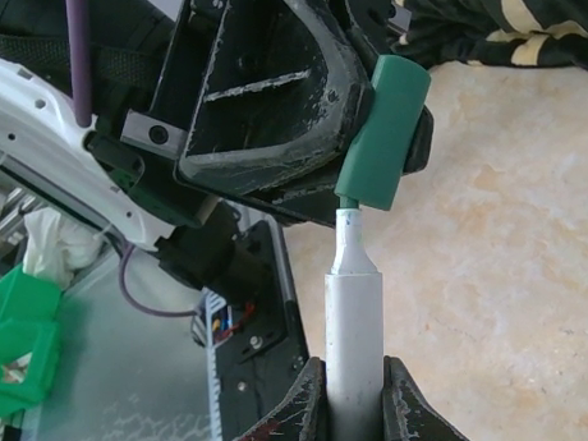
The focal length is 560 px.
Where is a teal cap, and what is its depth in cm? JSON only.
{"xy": [384, 129], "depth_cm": 11.5}
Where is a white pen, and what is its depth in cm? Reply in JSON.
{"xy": [353, 315], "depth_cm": 11.4}
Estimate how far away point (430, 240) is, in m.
0.550
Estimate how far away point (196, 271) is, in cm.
57.4
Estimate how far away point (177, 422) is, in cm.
62.5
